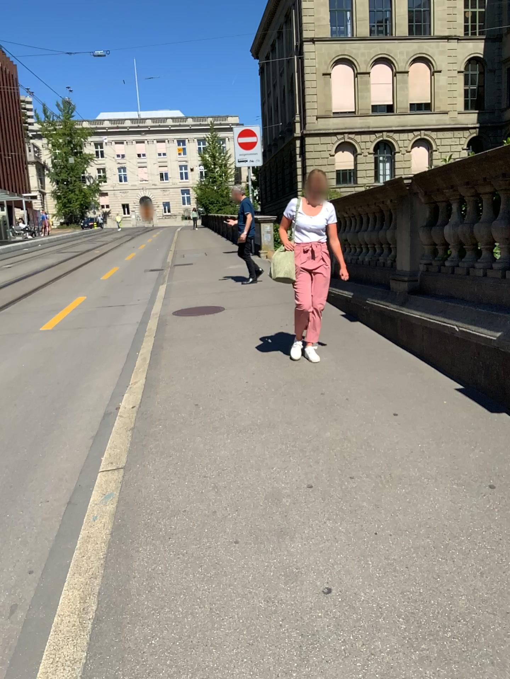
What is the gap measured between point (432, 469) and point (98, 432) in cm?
209

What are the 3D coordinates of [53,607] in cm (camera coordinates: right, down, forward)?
(-79, 106, 222)

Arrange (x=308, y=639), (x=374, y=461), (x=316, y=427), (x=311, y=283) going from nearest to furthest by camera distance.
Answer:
(x=308, y=639) < (x=374, y=461) < (x=316, y=427) < (x=311, y=283)

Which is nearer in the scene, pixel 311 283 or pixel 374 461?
pixel 374 461

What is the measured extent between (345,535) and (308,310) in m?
2.78

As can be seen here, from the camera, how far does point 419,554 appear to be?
2215 millimetres

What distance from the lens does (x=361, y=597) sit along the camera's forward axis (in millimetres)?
2010

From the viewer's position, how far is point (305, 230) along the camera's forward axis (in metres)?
4.85

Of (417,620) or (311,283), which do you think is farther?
(311,283)

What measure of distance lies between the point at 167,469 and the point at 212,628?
50.4 inches

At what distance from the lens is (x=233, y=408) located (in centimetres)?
399

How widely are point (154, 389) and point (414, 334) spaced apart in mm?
2242

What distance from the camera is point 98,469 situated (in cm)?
322

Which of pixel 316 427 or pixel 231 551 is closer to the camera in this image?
pixel 231 551

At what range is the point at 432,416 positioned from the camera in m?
3.55

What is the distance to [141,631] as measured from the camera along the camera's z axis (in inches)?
76.5

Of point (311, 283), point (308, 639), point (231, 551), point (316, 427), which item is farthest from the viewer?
point (311, 283)

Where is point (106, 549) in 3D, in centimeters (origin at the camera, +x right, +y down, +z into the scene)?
(-65, 91, 245)

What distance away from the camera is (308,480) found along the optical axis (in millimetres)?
2877

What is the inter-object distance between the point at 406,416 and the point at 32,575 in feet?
7.53

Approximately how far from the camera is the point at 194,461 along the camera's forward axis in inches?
126

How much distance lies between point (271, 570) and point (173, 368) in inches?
117

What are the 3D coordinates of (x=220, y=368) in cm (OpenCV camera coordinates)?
(-31, 27, 493)
